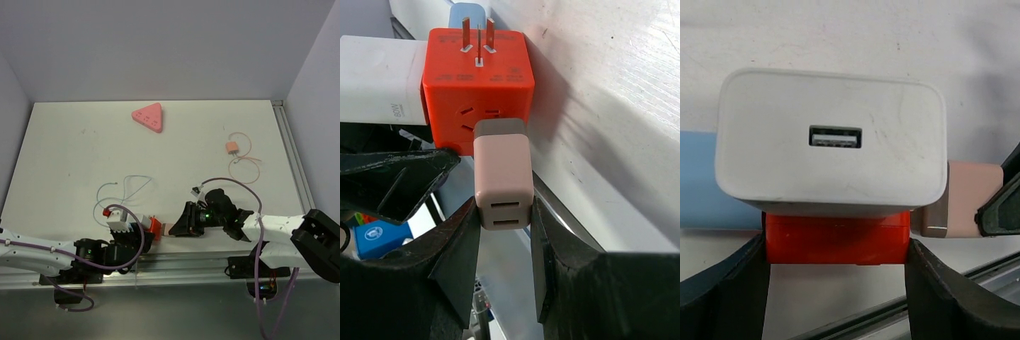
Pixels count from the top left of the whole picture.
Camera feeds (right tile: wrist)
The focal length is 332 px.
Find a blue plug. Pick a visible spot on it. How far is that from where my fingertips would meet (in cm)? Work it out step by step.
Where the fingertips would meet: at (841, 244), depth ≈ 14.9 cm
Blue plug: at (687, 181), depth ≈ 13.0 cm
Ahead = object depth - fingertip depth = 13.0 - 14.9 = -1.9 cm
Right of the fingertips ≈ -6.0 cm
Down from the fingertips ≈ -2.7 cm
Straight-line distance = √(ahead² + right² + down²) = √((-1.9)² + (-6.0)² + (-2.7)²) = 6.8 cm
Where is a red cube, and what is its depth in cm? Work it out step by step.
Pixel: (836, 239)
Edge pixels: (766, 239), (908, 238)
Apparent size = √((908 - 766)² + (239 - 238)²) = 142 px
Physical size ≈ 5.7 cm
Distance from the camera = focal length × physical size / apparent size = 332 × 5.7 / 142 = 13.3 cm
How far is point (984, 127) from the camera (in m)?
0.299
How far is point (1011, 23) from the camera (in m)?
0.343
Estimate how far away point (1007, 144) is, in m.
0.316
